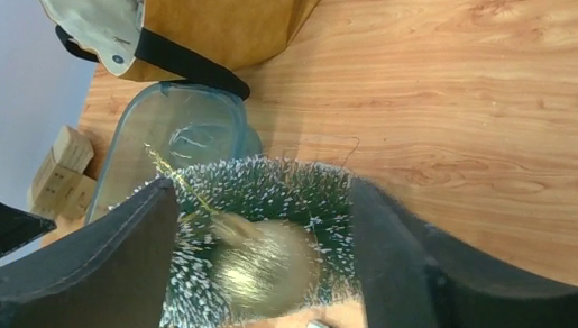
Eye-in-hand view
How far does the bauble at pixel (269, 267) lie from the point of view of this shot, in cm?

Estimated at 18.9 centimeters.

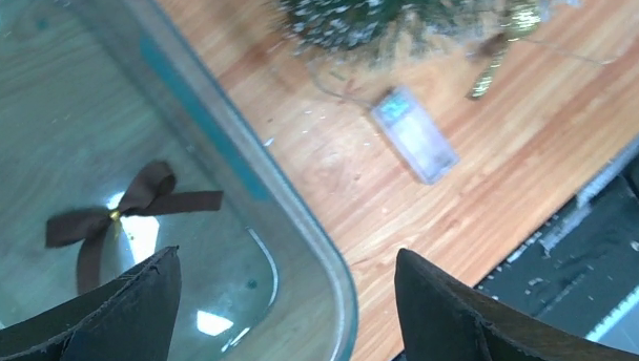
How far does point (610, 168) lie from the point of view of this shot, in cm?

Estimated at 43.2 centimeters.

